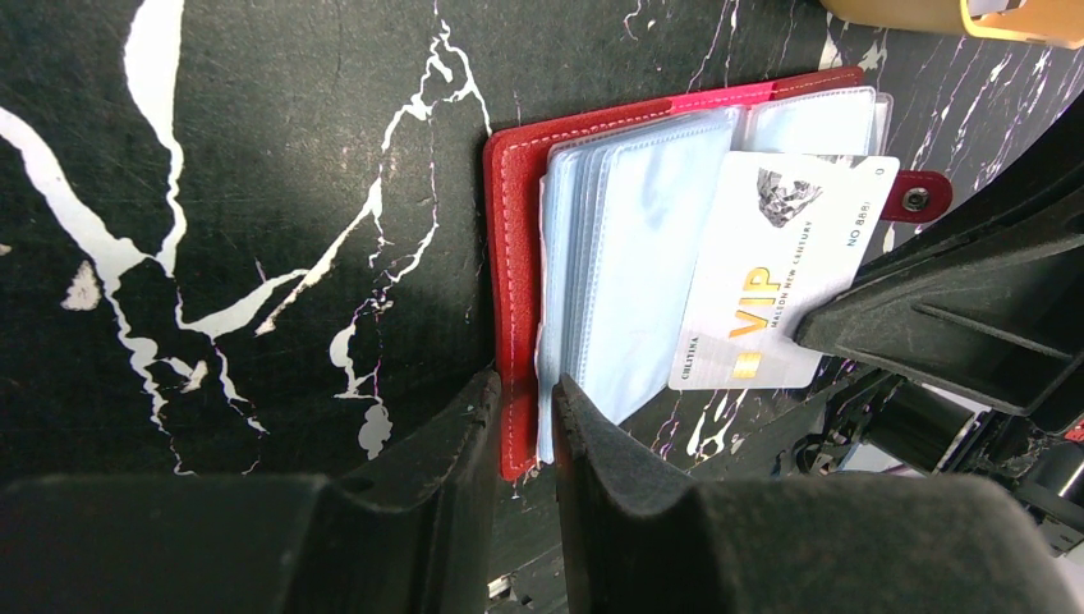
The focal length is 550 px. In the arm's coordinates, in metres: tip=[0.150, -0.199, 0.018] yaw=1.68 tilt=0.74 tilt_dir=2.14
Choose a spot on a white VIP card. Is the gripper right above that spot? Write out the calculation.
White VIP card: at (799, 204)
Spot straight below the gripper: (523, 378)
Gap right in the picture: about 0.083 m
Gap up in the picture: about 0.036 m
Picture right, in the arm's axes = (cos(yaw), sin(yaw)) = (cos(1.68), sin(1.68)) = (-0.109, 0.994)
Picture up, in the arm's axes = (-sin(yaw), cos(yaw)) = (-0.994, -0.109)
Move = gap right * picture right + gap up * picture up = 0.083 * (-0.109, 0.994) + 0.036 * (-0.994, -0.109) = (-0.045, 0.079) m
Goal = tip + move = (0.150, -0.199) + (-0.045, 0.079) = (0.105, -0.120) m
Distance to move = sqrt((-0.045)^2 + 0.079^2) = 0.091 m
Lined up (within 0.02 m)? 0.091 >= 0.02, so no
